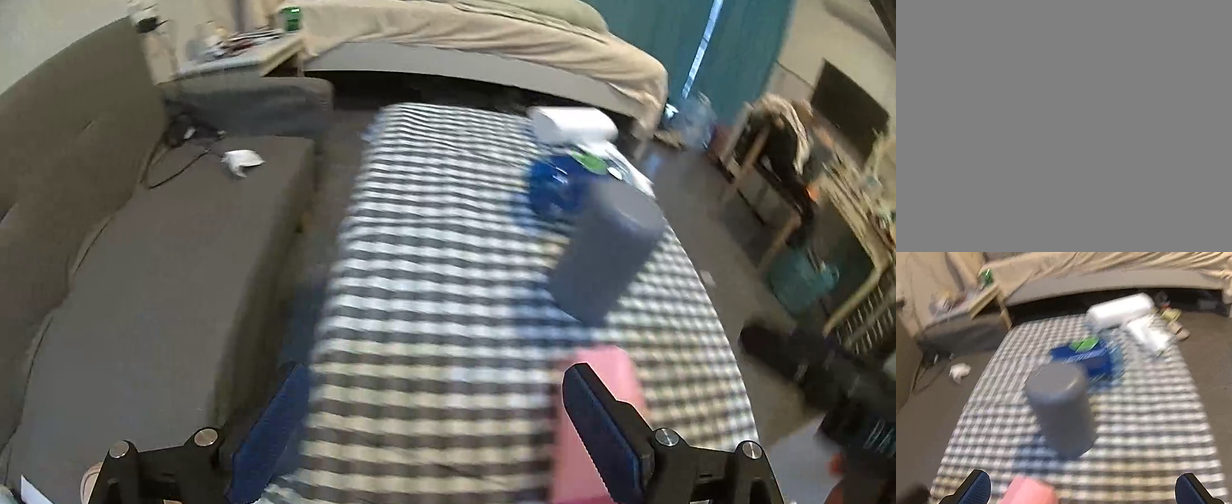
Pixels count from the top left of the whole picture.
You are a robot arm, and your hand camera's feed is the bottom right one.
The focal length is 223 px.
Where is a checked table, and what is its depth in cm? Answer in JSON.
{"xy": [1138, 491], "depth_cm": 22.8}
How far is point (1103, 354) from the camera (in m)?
0.311
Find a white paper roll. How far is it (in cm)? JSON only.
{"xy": [1120, 310], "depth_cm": 44.9}
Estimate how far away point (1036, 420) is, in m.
0.239
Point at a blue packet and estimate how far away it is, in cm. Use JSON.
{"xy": [1084, 356], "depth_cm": 31.2}
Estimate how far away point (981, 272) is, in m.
1.311
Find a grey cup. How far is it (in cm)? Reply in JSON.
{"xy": [1062, 412], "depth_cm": 21.7}
